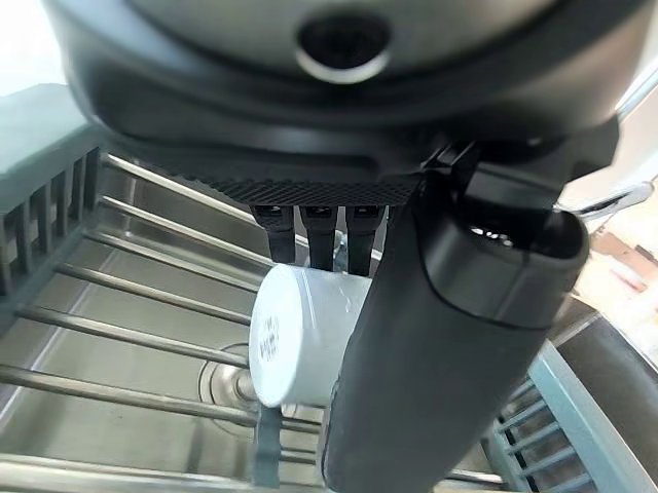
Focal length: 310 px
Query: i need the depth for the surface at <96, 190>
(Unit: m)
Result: 0.193
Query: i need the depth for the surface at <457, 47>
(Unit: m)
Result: 0.044
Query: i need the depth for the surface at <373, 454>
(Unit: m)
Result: 0.091
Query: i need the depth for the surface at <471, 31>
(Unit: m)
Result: 0.043
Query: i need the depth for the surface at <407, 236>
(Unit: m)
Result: 0.067
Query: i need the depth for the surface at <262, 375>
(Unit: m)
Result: 0.133
